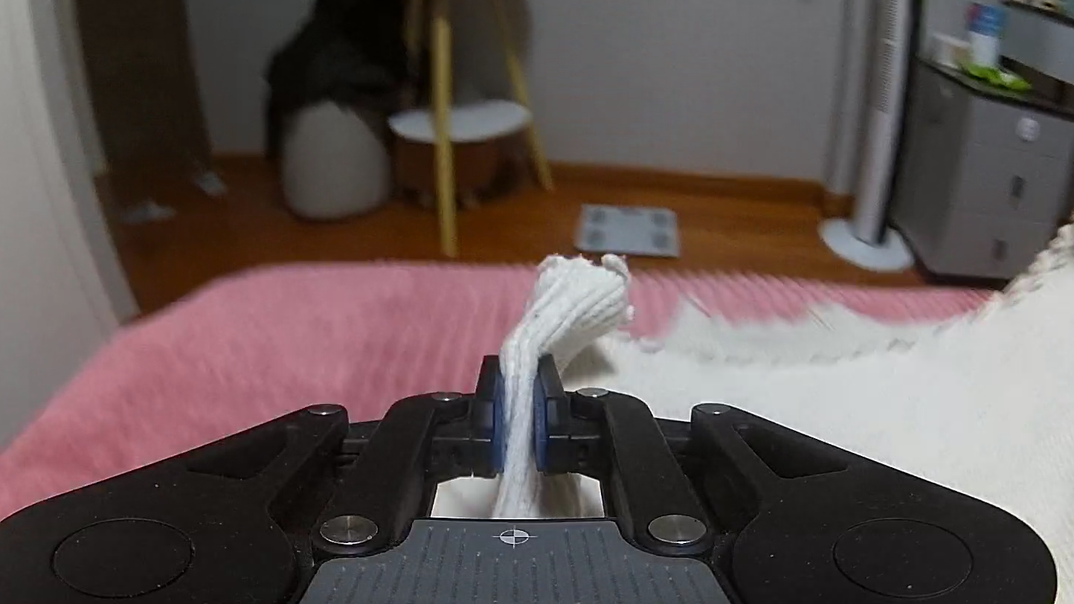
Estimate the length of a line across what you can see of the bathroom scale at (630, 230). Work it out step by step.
Real size: about 27.5 cm
Edges: (576, 228), (678, 233)
Apparent size = sqrt((678 - 576)^2 + (233 - 228)^2) = 102 px
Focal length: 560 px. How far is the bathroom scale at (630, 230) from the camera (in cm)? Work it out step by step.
Depth = focal length * real size / apparent size = 560 * 27.5 / 102 = 151.0 cm
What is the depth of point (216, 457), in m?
0.074
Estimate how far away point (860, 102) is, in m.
1.330
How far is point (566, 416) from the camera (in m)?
0.109
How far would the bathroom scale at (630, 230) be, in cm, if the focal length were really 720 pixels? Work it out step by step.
Depth = focal length * real size / apparent size = 720 * 27.5 / 102 = 194.1 cm
